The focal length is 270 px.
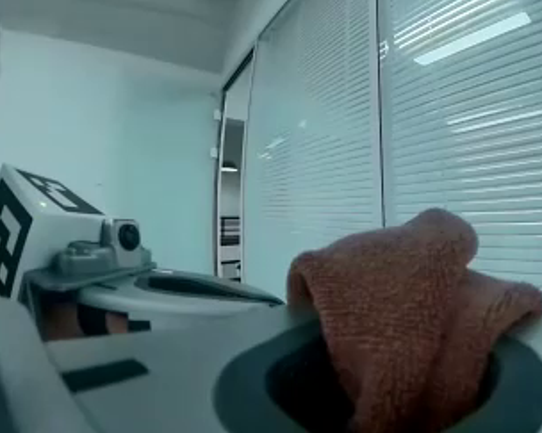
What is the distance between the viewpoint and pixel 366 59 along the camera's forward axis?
0.589m

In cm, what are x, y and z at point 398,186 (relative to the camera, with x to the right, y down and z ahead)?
(26.3, -5.9, 52.4)

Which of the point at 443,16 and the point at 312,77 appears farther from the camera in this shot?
the point at 312,77

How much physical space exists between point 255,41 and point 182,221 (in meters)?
1.323

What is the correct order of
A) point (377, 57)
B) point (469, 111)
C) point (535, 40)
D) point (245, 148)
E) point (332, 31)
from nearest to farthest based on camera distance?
point (535, 40)
point (469, 111)
point (377, 57)
point (332, 31)
point (245, 148)

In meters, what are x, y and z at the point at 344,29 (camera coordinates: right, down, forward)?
(0.181, -0.560, 0.674)

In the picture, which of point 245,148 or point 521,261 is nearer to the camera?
point 521,261

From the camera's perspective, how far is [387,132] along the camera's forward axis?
53.9cm

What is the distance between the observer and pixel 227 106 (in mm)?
2073

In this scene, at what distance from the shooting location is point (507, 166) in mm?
302

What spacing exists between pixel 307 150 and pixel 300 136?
2.87 inches

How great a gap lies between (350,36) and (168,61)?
1.774 meters

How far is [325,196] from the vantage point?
30.58 inches

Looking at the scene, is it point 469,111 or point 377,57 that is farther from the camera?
point 377,57

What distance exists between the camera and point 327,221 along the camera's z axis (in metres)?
0.775

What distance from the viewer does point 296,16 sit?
0.980 meters

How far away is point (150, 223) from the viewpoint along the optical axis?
80.17 inches

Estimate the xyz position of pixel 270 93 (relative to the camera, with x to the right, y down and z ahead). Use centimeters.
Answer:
(-3.1, -53.8, 116.7)

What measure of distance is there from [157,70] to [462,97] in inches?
85.15

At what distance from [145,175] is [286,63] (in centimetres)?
138.2

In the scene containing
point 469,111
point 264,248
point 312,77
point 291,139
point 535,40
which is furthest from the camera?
point 264,248

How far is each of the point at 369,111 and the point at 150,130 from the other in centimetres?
181.2

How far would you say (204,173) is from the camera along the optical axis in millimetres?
2117
